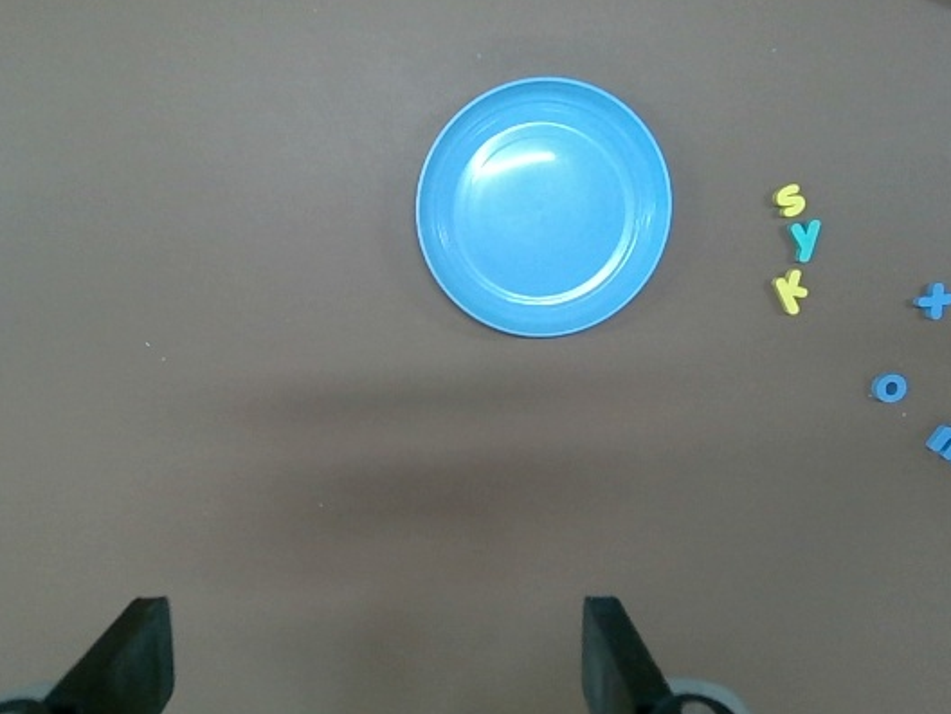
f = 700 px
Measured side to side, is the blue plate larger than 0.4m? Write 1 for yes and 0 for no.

0

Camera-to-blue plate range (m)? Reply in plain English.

From the lens, the blue plate is about 0.557m away.

